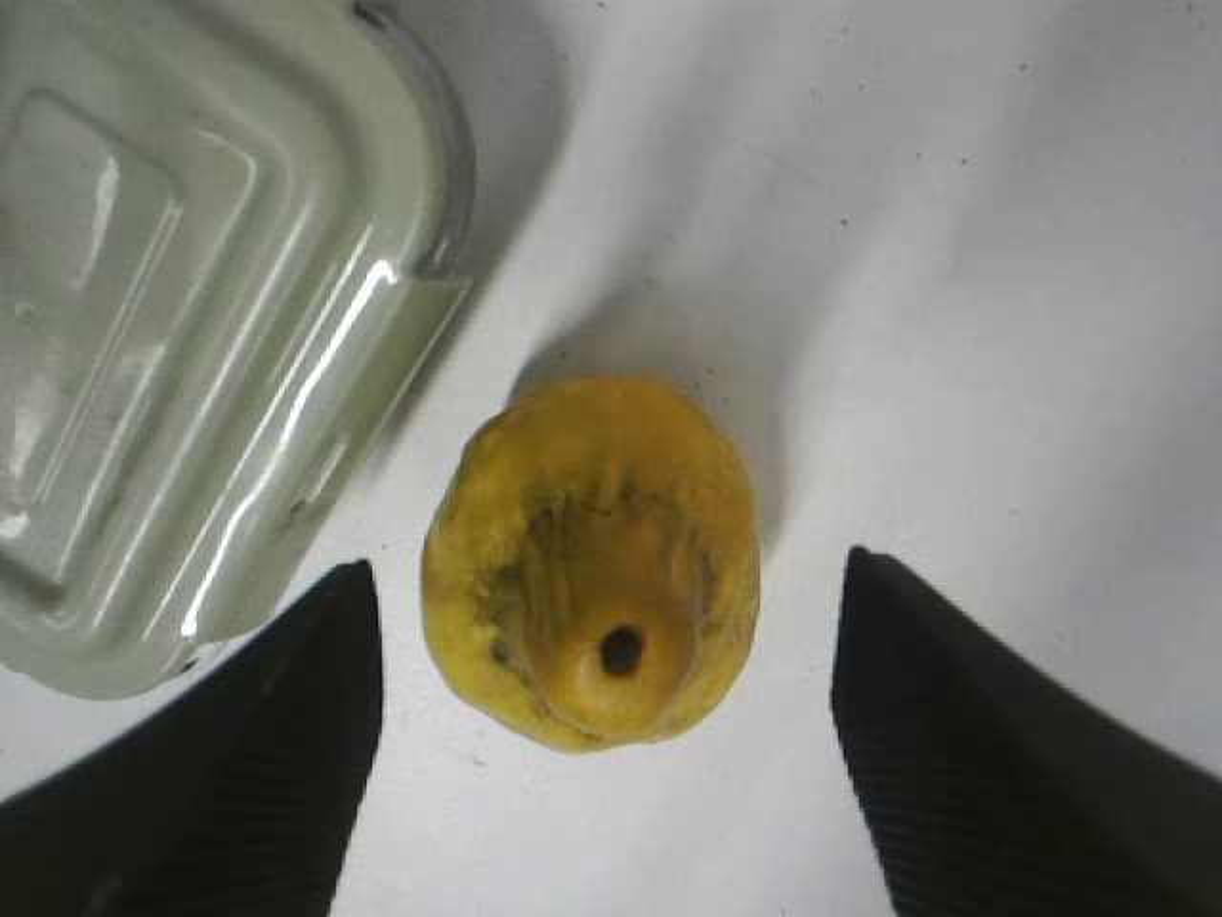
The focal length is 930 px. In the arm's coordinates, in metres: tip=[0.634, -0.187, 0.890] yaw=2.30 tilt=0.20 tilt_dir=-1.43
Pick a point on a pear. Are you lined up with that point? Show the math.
Pear: pixel (594, 554)
Spot straight below the gripper: (616, 585)
Offset right in the picture ≈ -0.004 m
Offset up in the picture ≈ 0.001 m
Picture right, in the arm's axes = (cos(yaw), sin(yaw)) = (cos(2.30), sin(2.30)) = (-0.666, 0.746)
Picture up, in the arm's axes = (-sin(yaw), cos(yaw)) = (-0.746, -0.666)
Move = offset right * picture right + offset up * picture up = -0.004 * (-0.666, 0.746) + 0.001 * (-0.746, -0.666) = (0.002, -0.004) m
New position = tip + move = (0.634, -0.187) + (0.002, -0.004) = (0.636, -0.191) m
Distance to move = sqrt(0.002^2 + (-0.004)^2) = 0.004 m
Lined up (within 0.02 m)? 0.004 < 0.02, so yes
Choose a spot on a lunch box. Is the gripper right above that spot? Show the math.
Lunch box: pixel (174, 287)
Spot straight below the gripper: (616, 585)
Offset right in the picture ≈ -0.075 m
Offset up in the picture ≈ 0.035 m
Picture right, in the arm's axes = (cos(yaw), sin(yaw)) = (cos(2.30), sin(2.30)) = (-0.666, 0.746)
Picture up, in the arm's axes = (-sin(yaw), cos(yaw)) = (-0.746, -0.666)
Move = offset right * picture right + offset up * picture up = -0.075 * (-0.666, 0.746) + 0.035 * (-0.746, -0.666) = (0.024, -0.079) m
New position = tip + move = (0.634, -0.187) + (0.024, -0.079) = (0.658, -0.266) m
Distance to move = sqrt(0.024^2 + (-0.079)^2) = 0.083 m
Lined up (within 0.02 m)? 0.083 >= 0.02, so no
